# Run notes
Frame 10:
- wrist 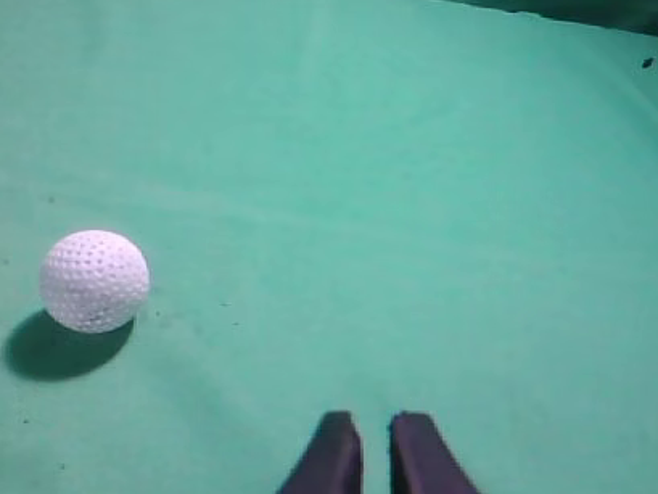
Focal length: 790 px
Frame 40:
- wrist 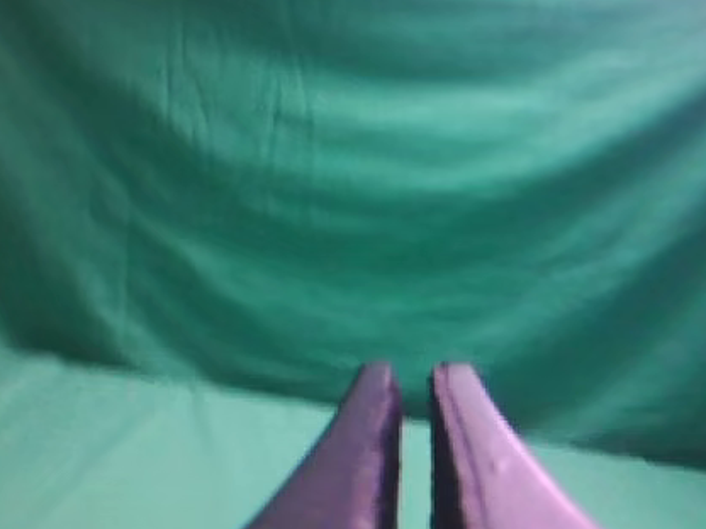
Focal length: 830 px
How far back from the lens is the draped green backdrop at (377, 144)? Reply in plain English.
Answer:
Estimated at 0.585 meters.
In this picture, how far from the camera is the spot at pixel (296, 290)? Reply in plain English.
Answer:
I'd estimate 0.647 meters.
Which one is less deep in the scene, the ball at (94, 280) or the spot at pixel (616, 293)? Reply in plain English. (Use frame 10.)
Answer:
Pretty sure it's the ball at (94, 280).
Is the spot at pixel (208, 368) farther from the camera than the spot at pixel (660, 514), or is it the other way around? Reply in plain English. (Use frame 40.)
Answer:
The spot at pixel (208, 368) is the more distant one.
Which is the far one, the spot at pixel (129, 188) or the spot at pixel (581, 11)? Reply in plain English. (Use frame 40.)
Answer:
The spot at pixel (129, 188) is deeper.
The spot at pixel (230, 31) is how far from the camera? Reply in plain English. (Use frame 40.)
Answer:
Its depth is about 0.575 meters.
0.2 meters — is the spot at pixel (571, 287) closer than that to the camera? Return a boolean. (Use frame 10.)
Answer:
False
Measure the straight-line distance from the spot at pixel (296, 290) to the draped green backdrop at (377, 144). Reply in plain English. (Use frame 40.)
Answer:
Around 0.136 meters, point to point.
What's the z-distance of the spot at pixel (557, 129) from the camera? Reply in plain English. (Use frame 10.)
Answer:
Depth: 0.492 meters.
